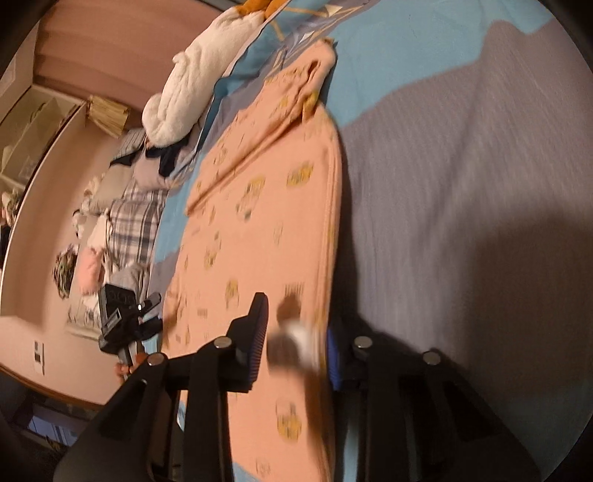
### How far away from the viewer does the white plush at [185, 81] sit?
It's 45.7 cm away.

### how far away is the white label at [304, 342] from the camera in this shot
The white label at [304, 342] sits about 10.8 cm away.

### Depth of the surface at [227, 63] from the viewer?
Looks like 46.5 cm.

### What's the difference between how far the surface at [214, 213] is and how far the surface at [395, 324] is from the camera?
Approximately 19.8 cm.

